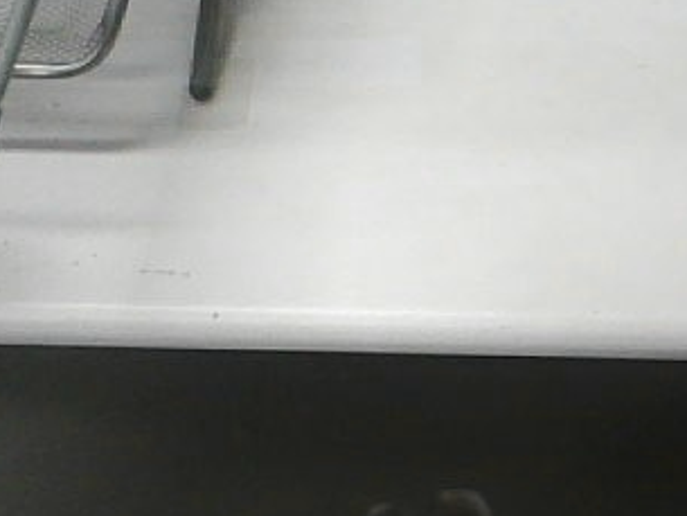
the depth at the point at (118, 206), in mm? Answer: ~473 mm
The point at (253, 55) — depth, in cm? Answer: ~51.4 cm
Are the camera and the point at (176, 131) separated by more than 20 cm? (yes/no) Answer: yes
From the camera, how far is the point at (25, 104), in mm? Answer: ~509 mm
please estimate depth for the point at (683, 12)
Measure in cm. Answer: ~50.4 cm
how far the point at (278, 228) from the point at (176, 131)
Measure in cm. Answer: ~7.2 cm
